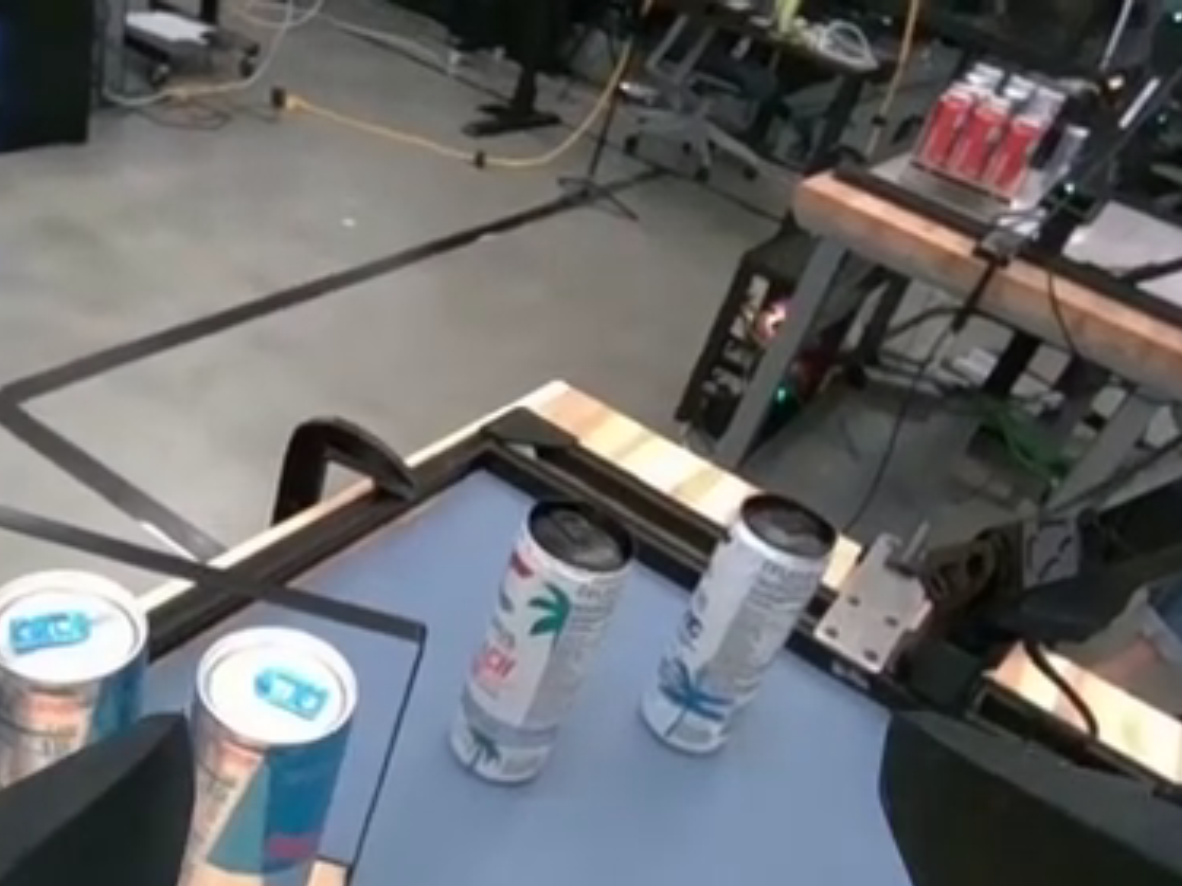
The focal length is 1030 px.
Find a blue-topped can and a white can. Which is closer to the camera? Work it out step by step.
Blue-topped can: pixel (278, 684), depth ≈ 34.1 cm
White can: pixel (757, 589), depth ≈ 53.7 cm
Comparison: 34.1 < 53.7
Closer to the camera: blue-topped can
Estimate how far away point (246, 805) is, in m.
0.340
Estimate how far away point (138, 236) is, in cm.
271.2
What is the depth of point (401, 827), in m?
0.535
